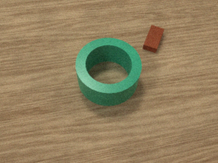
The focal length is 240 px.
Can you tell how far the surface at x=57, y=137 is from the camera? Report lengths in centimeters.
around 37.6 centimeters
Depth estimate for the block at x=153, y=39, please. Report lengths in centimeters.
around 46.5 centimeters
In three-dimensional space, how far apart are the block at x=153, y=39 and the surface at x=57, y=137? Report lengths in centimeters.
around 25.6 centimeters
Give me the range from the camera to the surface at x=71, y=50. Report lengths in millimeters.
around 463 millimeters
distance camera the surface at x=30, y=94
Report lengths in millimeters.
around 413 millimeters
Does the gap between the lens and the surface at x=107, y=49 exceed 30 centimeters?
yes
